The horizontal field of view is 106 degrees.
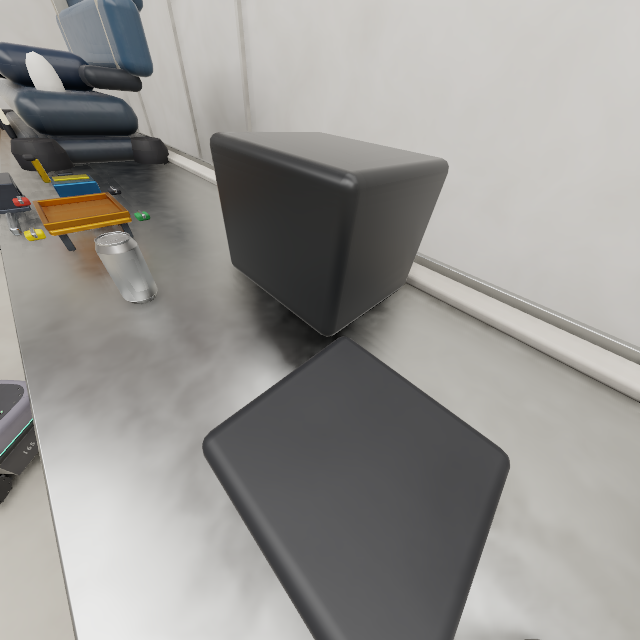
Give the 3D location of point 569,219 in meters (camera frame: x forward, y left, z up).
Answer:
(0.912, -0.947, 0.382)

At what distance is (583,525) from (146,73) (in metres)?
2.087

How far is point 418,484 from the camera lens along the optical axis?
21.0 centimetres

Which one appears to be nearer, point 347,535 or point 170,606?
point 347,535

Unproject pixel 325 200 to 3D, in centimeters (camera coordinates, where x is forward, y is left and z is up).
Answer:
(30.7, -0.7, 15.3)

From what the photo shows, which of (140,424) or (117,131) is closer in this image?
(140,424)

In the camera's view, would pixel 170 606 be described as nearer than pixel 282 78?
Yes

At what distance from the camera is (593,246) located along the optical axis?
899 millimetres

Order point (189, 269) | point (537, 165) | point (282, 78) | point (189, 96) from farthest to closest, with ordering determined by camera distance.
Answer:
1. point (189, 96)
2. point (282, 78)
3. point (537, 165)
4. point (189, 269)

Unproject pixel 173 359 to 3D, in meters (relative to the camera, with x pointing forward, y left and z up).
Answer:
(0.401, 0.244, -0.066)

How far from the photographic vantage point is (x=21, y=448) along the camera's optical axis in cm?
95.9

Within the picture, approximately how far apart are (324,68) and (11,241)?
1.575m

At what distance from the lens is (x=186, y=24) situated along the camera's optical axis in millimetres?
1893

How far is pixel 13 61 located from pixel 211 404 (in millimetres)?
1828

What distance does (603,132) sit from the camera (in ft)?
2.547

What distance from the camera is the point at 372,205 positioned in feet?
1.053

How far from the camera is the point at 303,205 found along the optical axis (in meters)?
0.338

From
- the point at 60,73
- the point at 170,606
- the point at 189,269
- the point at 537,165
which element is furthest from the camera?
the point at 60,73

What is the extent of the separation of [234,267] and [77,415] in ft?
1.354

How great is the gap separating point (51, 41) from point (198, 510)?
5018mm

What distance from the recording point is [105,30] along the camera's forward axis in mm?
1112

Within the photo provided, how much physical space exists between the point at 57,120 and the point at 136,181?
45.6cm

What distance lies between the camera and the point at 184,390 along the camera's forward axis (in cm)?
36.2
